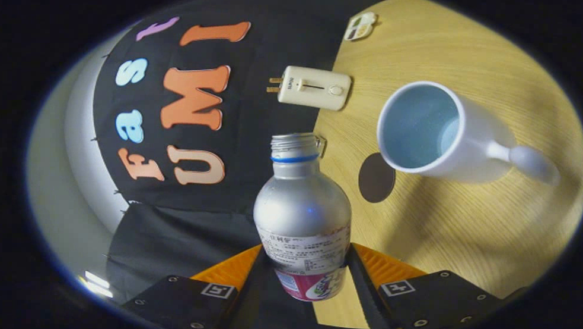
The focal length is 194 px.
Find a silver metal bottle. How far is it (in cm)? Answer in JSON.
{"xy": [302, 212], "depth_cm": 9.8}
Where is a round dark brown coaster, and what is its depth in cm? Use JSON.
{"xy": [376, 178], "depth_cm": 30.7}
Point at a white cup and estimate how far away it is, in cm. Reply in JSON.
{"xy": [431, 130], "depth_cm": 15.3}
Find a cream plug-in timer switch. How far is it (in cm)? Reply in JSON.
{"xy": [313, 88], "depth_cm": 39.6}
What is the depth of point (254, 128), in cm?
85.7
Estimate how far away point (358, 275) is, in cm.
9.5
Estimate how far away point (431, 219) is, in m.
0.18
